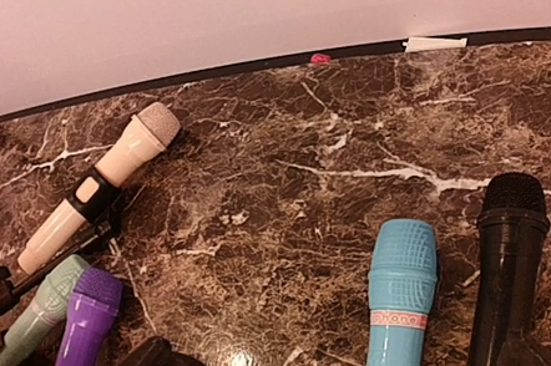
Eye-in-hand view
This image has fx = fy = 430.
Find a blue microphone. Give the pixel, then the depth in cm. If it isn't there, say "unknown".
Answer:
<397, 334>, 23.9 cm
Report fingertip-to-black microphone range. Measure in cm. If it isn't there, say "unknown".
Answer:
Around 17.3 cm
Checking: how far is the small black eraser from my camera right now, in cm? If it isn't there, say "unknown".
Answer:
unknown
